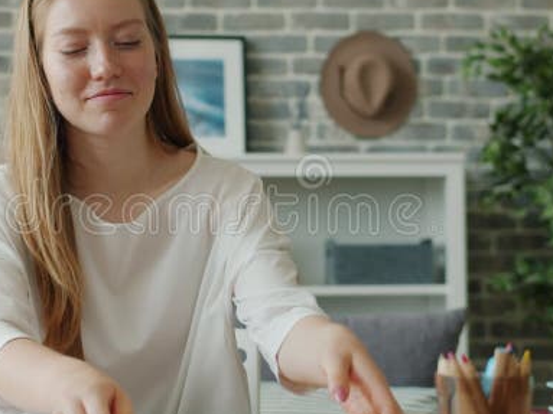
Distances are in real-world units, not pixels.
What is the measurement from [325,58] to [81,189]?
8.48 ft

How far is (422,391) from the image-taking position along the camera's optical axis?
267 centimetres

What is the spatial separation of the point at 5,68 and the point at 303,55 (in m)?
1.19

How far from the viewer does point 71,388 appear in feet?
3.44

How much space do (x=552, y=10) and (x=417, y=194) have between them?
3.17 feet

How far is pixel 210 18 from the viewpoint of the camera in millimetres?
4095

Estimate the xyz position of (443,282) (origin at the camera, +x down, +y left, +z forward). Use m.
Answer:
(0.28, -0.62, 3.89)

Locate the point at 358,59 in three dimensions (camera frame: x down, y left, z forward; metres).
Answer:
(-0.58, -0.33, 4.10)

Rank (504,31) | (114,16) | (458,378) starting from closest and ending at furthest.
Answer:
(458,378)
(114,16)
(504,31)

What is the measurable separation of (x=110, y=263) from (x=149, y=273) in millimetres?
65

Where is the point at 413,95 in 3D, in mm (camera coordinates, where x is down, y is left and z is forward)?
(-446, -549, 4153)

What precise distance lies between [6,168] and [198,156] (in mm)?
332

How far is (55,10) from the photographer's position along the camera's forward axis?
1.55 m

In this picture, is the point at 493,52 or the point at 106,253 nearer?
the point at 106,253

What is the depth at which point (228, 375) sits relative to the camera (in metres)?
1.62

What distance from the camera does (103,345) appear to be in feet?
5.24

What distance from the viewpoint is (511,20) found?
166 inches

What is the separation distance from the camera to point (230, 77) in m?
4.04

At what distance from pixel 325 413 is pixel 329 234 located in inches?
56.8

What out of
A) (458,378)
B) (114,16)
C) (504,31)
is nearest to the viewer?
(458,378)

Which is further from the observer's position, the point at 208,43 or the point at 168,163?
the point at 208,43

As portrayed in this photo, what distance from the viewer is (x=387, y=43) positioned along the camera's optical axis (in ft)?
13.6
